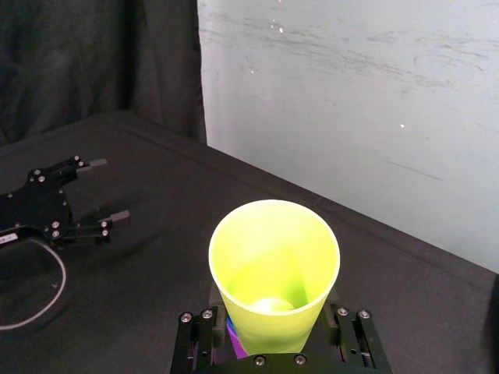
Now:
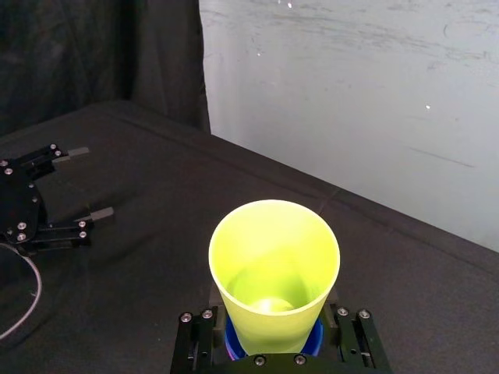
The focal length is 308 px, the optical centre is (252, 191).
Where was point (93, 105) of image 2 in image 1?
[97, 115]
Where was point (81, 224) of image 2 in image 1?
[103, 224]
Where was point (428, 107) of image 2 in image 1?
[402, 125]
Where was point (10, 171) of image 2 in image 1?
[43, 178]
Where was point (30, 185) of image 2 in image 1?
[60, 191]
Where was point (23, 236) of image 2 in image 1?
[56, 233]
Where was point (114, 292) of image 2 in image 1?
[124, 284]
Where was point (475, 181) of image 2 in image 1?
[443, 192]
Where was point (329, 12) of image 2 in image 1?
[316, 39]
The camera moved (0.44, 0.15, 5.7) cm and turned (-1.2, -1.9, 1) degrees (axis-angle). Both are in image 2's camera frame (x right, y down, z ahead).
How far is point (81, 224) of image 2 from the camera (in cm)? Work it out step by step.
In image 1: (103, 224)
Lens distortion: small
Without the rotation = (103, 224) rotated by (1.2, 1.9, -1) degrees = (116, 219)
Parallax in x = 116 - 81 = 35 px
Pixels from centre = 116 - 252 = -136 px
Depth = (focal length * move right - pixels from centre * move ahead) / parallax = (308 * 0.44 - (-136) * 5.7) / 35 = (135.52 - (-775.2)) / 35 = 910.72 / 35 = 26.0 cm
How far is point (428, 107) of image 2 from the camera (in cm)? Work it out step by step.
In image 1: (402, 125)
Lens distortion: small
Without the rotation = (402, 125) rotated by (1.2, 1.9, -1) degrees = (414, 114)
Parallax in x = 414 - 428 = -14 px
Pixels from centre = 414 - 252 = 162 px
Depth = (focal length * move right - pixels from centre * move ahead) / parallax = (308 * 0.44 - 162 * 5.7) / (-14) = (135.52 - 923.4) / (-14) = -787.88 / (-14) = 56.3 cm
